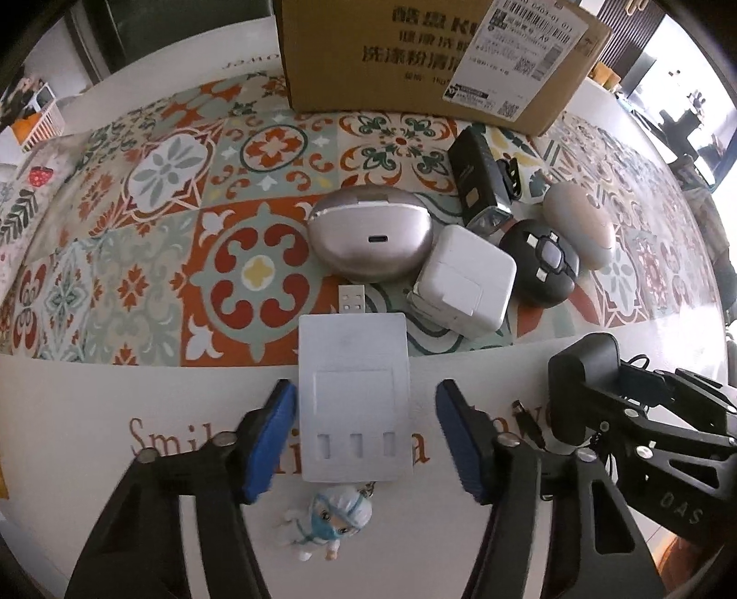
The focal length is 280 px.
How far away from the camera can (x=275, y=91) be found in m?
0.190

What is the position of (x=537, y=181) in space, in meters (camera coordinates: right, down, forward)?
(0.142, -0.109, 0.184)

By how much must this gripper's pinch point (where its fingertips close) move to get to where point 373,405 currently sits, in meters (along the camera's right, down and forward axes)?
(0.004, 0.005, -0.014)

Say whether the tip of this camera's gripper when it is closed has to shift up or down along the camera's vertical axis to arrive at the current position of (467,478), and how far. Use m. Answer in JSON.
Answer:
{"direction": "down", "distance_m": 0.018}

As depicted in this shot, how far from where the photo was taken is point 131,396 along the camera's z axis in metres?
0.121

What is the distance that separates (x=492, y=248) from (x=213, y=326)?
0.150m

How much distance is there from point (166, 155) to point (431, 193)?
216 millimetres

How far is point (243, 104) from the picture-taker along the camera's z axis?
0.183 metres

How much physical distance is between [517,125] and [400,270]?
0.203 metres

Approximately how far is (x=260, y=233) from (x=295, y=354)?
7.3 cm

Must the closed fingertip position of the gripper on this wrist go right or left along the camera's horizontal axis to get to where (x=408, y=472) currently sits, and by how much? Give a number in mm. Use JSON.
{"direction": "right", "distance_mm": 19}

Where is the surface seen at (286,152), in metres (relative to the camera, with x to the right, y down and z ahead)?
(-0.055, -0.112, 0.169)

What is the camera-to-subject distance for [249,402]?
12.8cm

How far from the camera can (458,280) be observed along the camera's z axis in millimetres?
121

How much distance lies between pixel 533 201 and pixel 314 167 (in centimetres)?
16.2

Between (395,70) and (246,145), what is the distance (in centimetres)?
12.1

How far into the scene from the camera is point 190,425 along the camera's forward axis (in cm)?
12.2

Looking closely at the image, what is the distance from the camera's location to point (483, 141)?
0.153 m

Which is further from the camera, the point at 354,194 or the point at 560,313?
the point at 560,313

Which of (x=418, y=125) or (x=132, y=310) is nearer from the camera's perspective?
(x=132, y=310)

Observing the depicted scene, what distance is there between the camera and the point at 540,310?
0.504ft

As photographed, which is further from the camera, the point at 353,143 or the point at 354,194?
the point at 353,143

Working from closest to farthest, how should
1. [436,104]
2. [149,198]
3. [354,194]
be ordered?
[354,194] < [149,198] < [436,104]

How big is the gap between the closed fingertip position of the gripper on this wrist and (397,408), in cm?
2.1

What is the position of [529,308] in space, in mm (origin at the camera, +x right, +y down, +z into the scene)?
(101, -3, 153)

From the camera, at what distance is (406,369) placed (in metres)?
0.122

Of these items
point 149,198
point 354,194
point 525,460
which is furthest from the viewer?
point 149,198
